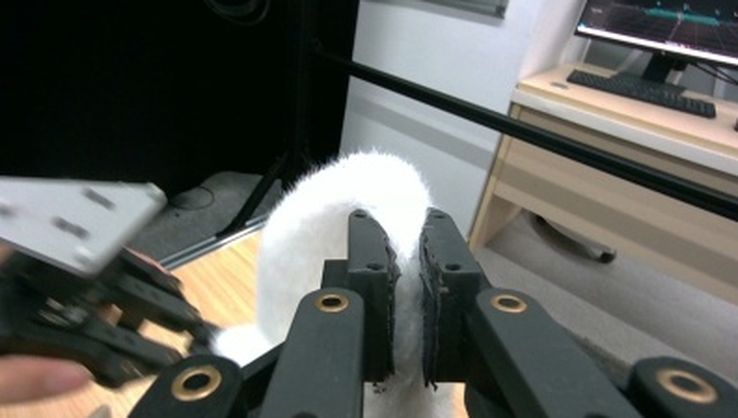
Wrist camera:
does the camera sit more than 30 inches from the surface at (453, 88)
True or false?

True

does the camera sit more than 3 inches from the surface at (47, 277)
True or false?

True

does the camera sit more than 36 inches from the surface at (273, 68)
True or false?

True

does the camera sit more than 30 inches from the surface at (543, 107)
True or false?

True

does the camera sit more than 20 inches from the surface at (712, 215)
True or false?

True

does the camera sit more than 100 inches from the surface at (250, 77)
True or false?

False

